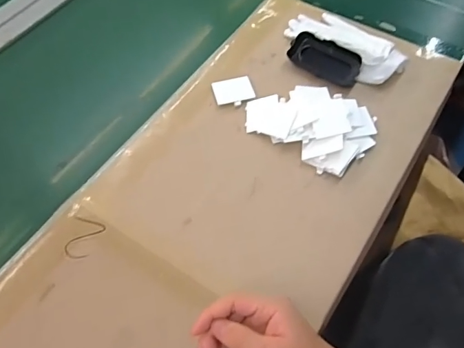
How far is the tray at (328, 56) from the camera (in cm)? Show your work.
Endpoints: (291, 43), (358, 75)
Actual size ≈ 11.3 cm
Size in the image = sqrt((358 - 291)^2 + (75 - 43)^2) = 74 px
Focal length ≈ 410 px
Distance from the camera = focal length * actual size / size in the image = 410 * 11.3 / 74 = 62.6 cm
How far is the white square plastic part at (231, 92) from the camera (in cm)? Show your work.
Endpoints: (213, 96), (253, 88)
Actual size ≈ 6.0 cm
Size in the image = sqrt((253 - 213)^2 + (96 - 88)^2) = 41 px
Distance from the camera = focal length * actual size / size in the image = 410 * 6.0 / 41 = 60.0 cm
